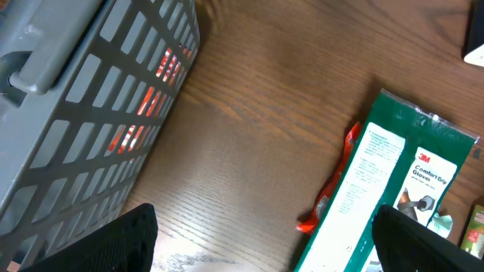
If this photo were flipped horizontally, would the packet at (412,148) appear on the right or left side of the gripper? Format: JSON
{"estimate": "left"}
For the longest reach from an image edge to the grey lattice basket at (59,207), should the arm enter from the right or left edge? Format: JSON
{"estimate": "right"}
When listing objects in order starting from the image's right edge, does the packet at (412,148) come after or before the gripper? Format: JSON
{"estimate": "before"}
